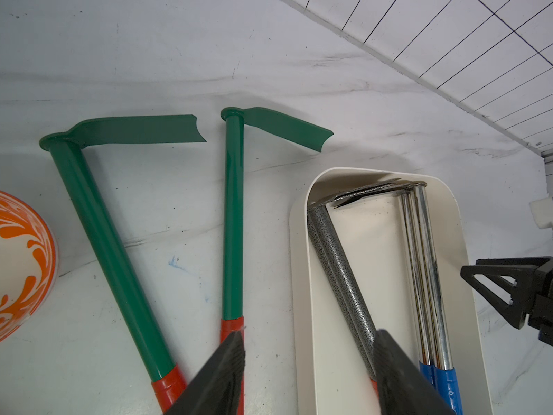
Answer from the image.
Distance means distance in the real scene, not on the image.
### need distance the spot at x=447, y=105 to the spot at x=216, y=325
Estimated: 59.8 cm.

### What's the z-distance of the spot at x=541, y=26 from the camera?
34.9 cm or so.

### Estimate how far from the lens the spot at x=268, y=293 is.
Somewhere near 29.2 cm.

